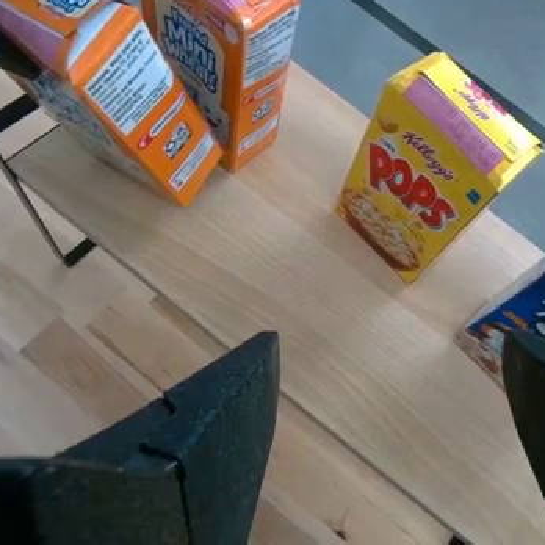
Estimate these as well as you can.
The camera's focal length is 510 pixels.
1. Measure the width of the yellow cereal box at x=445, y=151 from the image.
7.1 cm
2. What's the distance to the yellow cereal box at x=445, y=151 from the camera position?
23.7 cm
